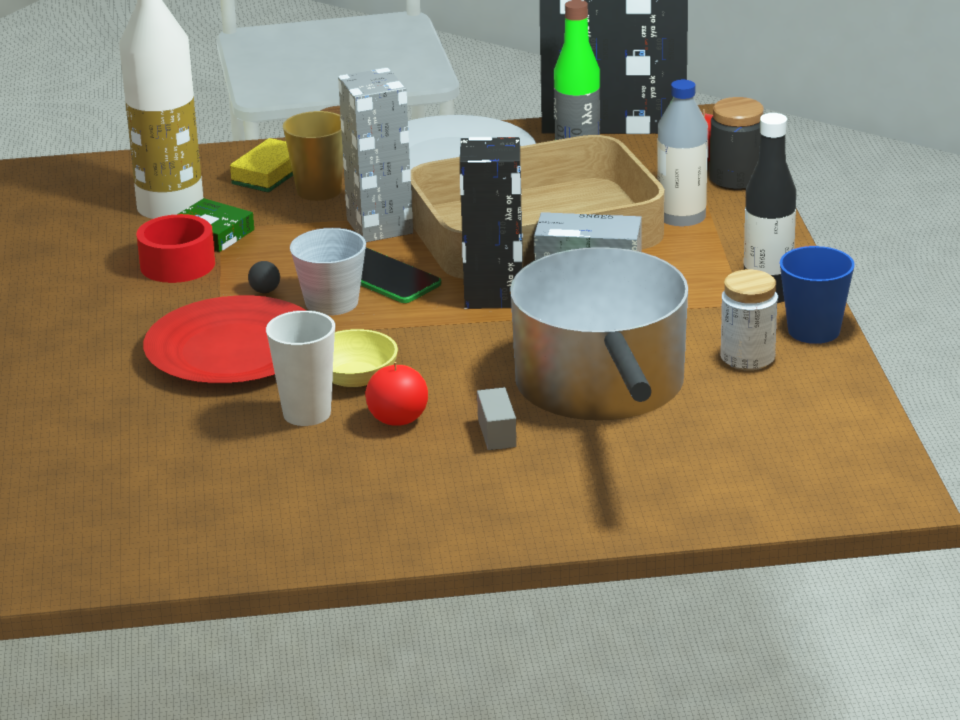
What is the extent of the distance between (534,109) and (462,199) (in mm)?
2872

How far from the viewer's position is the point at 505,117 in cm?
569.3

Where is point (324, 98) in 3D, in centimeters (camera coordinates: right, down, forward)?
(-29.8, -50.1, 468.5)

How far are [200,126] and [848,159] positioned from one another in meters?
1.496

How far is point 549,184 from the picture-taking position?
324.3 cm

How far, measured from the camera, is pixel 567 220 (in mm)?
2986

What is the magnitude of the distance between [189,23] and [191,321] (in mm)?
3438

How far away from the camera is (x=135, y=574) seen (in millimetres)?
2497

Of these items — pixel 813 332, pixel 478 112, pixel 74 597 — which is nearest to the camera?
pixel 74 597

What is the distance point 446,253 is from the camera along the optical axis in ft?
9.931

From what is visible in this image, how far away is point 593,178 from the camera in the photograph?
3.256 meters

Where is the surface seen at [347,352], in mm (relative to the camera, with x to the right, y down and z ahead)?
(-155, -9, 2855)

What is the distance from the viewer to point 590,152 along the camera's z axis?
3238 mm

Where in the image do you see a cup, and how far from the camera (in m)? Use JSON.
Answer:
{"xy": [303, 364], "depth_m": 2.689}

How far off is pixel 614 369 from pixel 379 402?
0.262 m

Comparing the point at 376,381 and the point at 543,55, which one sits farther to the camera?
the point at 543,55

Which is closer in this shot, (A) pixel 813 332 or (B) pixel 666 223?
(A) pixel 813 332

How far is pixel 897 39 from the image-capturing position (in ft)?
17.754
